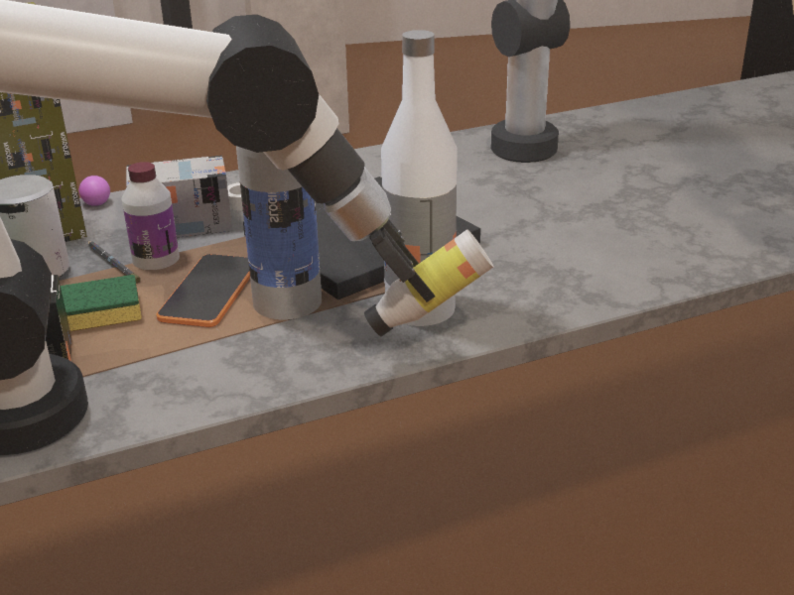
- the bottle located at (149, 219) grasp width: 5 cm
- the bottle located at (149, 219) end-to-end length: 13 cm
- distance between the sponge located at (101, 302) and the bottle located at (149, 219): 13 cm
